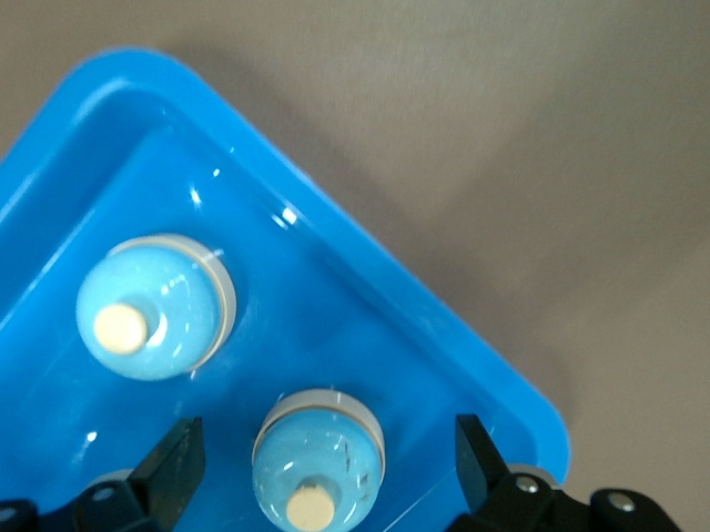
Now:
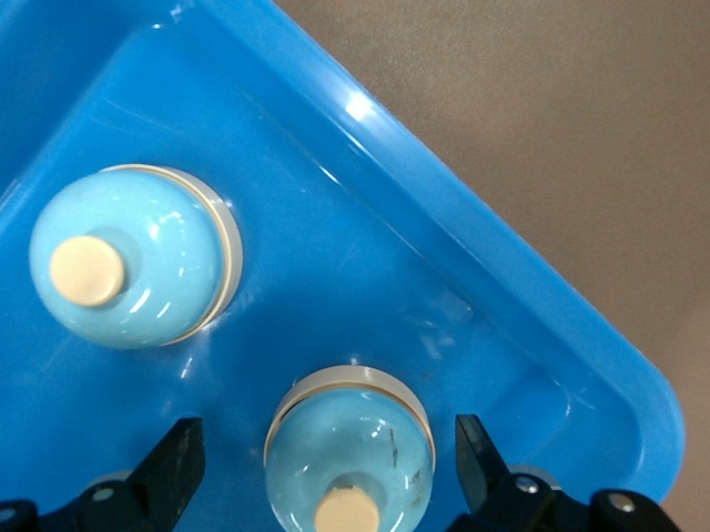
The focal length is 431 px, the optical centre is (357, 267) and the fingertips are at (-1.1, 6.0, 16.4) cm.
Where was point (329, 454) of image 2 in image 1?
[300, 460]
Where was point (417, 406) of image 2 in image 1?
[373, 422]
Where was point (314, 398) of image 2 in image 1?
[292, 416]
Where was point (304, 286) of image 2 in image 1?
[285, 327]
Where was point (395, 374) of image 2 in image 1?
[357, 396]
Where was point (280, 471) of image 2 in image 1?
[263, 471]
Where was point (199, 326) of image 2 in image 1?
[204, 359]
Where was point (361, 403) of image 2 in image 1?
[326, 422]
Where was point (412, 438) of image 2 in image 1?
[363, 449]
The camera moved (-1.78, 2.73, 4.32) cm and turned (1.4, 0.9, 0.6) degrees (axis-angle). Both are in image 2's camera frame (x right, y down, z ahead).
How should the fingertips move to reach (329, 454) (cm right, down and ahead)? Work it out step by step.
Same point in image 1: (300, 460)
Lens distortion: small
Corrected for the turn = (300, 460) rotated by (-1.4, -0.9, -0.6) degrees = (295, 474)
Shift in x = 295 - 329 = -34 px
Pixels from centre = 295 - 357 = -62 px
Depth = (focal length * move right - pixels from centre * move ahead) / shift = (431 * (-1.78) - (-62) * 4.32) / (-34) = (-767.18 - (-267.84)) / (-34) = -499.34 / (-34) = 14.7 cm
Right of the camera = (x - centre x) * depth / focal length = (329 - 357) * 14.7 / 431 = -1.0 cm
Down from the camera = (y - centre y) * depth / focal length = (454 - 267) * 14.7 / 431 = 6.4 cm
From the fingertips = (right, down, depth) - fingertips = (-1.0, 6.4, 14.7) - (-1.1, 6.0, 16.4) = (0.1, 0.4, -1.7) cm
Between the fingers? yes
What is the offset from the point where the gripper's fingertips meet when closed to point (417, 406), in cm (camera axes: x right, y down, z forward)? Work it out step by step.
Same point in image 1: (373, 422)
Lens distortion: small
Corrected for the turn = (373, 422) rotated by (-1.4, -0.9, -0.6) degrees = (368, 434)
Shift in x = 368 - 417 = -49 px
Pixels from centre = 368 - 357 = 11 px
Depth = (focal length * move right - pixels from centre * move ahead) / shift = (431 * (-1.78) - 11 * 4.32) / (-49) = (-767.18 - 47.52) / (-49) = -814.7 / (-49) = 16.6 cm
Right of the camera = (x - centre x) * depth / focal length = (417 - 357) * 16.6 / 431 = 2.3 cm
Down from the camera = (y - centre y) * depth / focal length = (406 - 267) * 16.6 / 431 = 5.4 cm
From the fingertips = (right, down, depth) - fingertips = (2.3, 5.4, 16.6) - (-1.1, 6.0, 16.4) = (3.4, -0.6, 0.2) cm
Between the fingers? maybe
